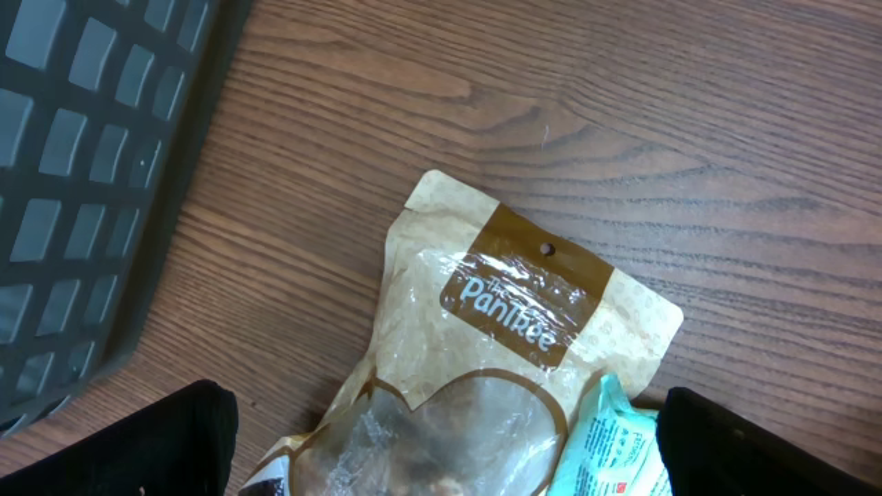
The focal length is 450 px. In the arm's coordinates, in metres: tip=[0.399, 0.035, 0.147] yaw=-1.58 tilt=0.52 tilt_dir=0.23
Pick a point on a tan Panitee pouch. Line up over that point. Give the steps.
Tan Panitee pouch: at (513, 317)
Where the gripper would land: (474, 328)
Error right in the image ≈ 0.019 m
Error up in the image ≈ 0.005 m
Image right, in the arm's axes = (cos(yaw), sin(yaw)) = (cos(-1.58), sin(-1.58)) = (-0.009, -1.000)
Image up, in the arm's axes = (-sin(yaw), cos(yaw)) = (1.000, -0.009)
Move = error right × image right + error up × image up = 0.019 × (-0.009, -1.000) + 0.005 × (1.000, -0.009) = (0.005, -0.019) m
Target = tip + move = (0.399, 0.035) + (0.005, -0.019) = (0.404, 0.016) m
Distance to move = √(0.005² + (-0.019)²) = 0.01965 m
Lined up before moving (within 0.02 m)? 0.01965 < 0.02, so yes
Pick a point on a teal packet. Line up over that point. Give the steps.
Teal packet: at (611, 463)
Where the gripper would land: (474, 328)
Error right in the image ≈ 0.064 m
Error up in the image ≈ -0.059 m
Image right, in the arm's axes = (cos(yaw), sin(yaw)) = (cos(-1.58), sin(-1.58)) = (-0.009, -1.000)
Image up, in the arm's axes = (-sin(yaw), cos(yaw)) = (1.000, -0.009)
Move = error right × image right + error up × image up = 0.064 × (-0.009, -1.000) + (-0.059) × (1.000, -0.009) = (-0.060, -0.063) m
Target = tip + move = (0.399, 0.035) + (-0.060, -0.063) = (0.339, -0.028) m
Distance to move = √((-0.060)² + (-0.063)²) = 0.087 m
Lined up before moving (within 0.02 m)? 0.087 ≥ 0.02, so no
